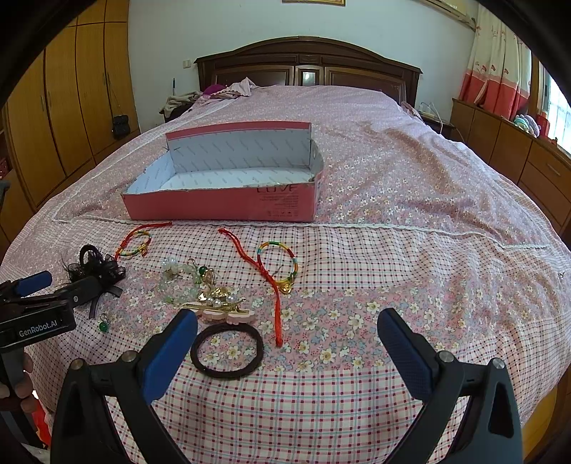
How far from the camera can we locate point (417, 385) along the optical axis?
0.058 m

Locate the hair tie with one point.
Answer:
(227,352)

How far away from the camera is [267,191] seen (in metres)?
0.229

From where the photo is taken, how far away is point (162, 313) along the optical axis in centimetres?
16.6

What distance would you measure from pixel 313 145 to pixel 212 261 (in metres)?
0.241

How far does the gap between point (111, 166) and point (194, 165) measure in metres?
0.370

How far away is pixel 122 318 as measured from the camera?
0.161 meters

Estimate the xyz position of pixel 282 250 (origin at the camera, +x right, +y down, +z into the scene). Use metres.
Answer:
(-0.004, 0.003, 0.225)

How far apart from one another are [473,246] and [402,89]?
199.2 cm

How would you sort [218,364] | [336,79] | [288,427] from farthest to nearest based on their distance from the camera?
1. [336,79]
2. [218,364]
3. [288,427]

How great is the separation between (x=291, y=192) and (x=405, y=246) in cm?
14.2

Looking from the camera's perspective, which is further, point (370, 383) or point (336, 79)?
point (336, 79)

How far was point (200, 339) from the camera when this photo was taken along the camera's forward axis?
0.497 feet

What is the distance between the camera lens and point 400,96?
141.1 cm

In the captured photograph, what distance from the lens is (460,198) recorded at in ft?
0.872

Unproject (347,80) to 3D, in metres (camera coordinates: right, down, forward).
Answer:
(0.523, -1.420, 1.408)

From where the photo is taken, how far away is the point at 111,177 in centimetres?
40.7
